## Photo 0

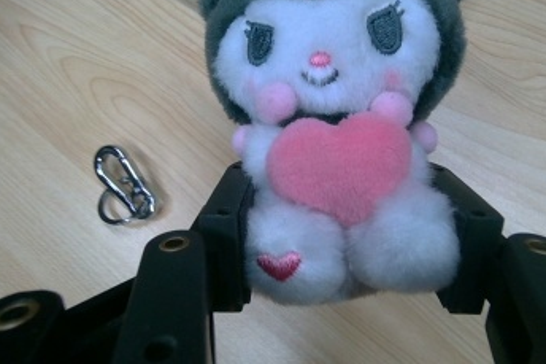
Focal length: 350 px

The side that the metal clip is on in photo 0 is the left.
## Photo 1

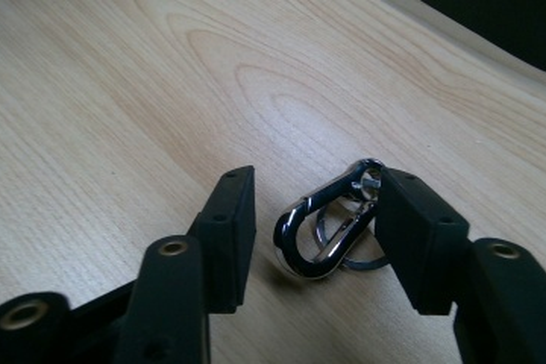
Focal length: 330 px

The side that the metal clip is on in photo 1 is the right.
